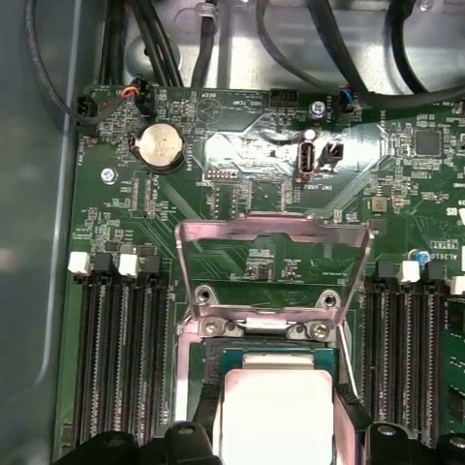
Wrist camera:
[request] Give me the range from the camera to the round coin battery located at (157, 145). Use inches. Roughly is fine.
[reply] 7 in
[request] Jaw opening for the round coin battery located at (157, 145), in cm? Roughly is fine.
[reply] 2 cm
